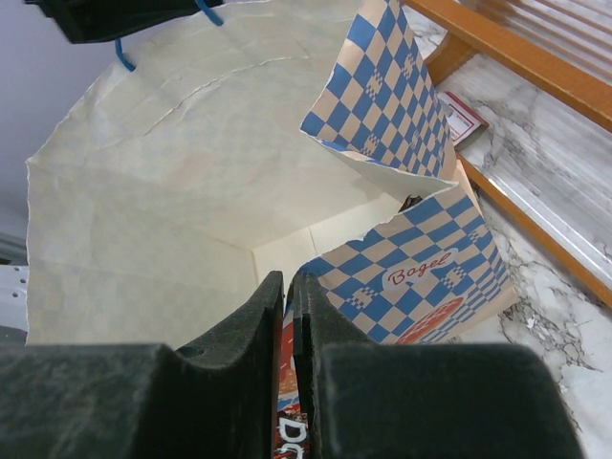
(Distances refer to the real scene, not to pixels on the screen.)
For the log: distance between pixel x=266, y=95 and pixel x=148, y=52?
8.4 cm
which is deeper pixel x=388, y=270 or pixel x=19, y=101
Pixel x=19, y=101
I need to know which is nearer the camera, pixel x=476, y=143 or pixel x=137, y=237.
Pixel x=137, y=237
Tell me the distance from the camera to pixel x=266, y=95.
28.2 cm
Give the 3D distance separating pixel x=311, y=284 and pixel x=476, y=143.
36.6 cm
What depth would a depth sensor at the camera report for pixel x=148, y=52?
24.0 cm
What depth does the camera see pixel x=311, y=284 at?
12.4 cm
